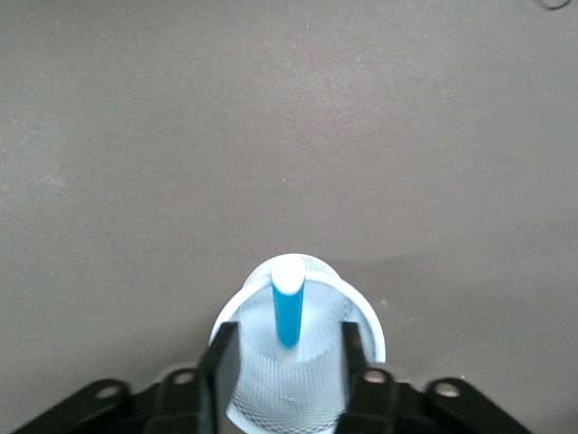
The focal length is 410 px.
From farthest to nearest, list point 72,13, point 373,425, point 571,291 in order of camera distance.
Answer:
point 571,291
point 72,13
point 373,425

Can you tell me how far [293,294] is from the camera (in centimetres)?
20.3

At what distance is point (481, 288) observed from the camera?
309 mm

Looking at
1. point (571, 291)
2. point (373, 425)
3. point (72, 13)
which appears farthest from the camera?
point (571, 291)

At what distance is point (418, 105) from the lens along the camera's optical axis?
0.995ft

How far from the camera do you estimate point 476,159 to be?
30.6cm

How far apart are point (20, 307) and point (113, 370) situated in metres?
0.078

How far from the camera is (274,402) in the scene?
0.241 m

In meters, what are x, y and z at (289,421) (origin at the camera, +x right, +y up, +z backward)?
(0.000, -0.111, -0.223)

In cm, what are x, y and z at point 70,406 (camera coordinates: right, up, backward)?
(-5.7, -4.9, -10.9)

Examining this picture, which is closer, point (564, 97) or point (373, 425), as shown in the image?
point (373, 425)

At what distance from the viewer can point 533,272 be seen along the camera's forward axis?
1.019 ft

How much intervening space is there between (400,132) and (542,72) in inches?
4.96

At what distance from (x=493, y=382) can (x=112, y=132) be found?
0.343m

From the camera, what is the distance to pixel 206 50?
0.295 meters

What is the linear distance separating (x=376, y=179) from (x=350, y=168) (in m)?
0.022

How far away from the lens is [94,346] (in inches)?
11.68

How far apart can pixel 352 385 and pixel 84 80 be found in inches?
10.97

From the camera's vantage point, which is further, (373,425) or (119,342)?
(119,342)

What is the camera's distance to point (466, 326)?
30.9cm

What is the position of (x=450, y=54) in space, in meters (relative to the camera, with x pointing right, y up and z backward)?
(0.124, 0.125, -0.303)

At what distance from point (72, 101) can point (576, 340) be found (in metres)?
0.423

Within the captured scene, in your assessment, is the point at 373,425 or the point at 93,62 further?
the point at 93,62
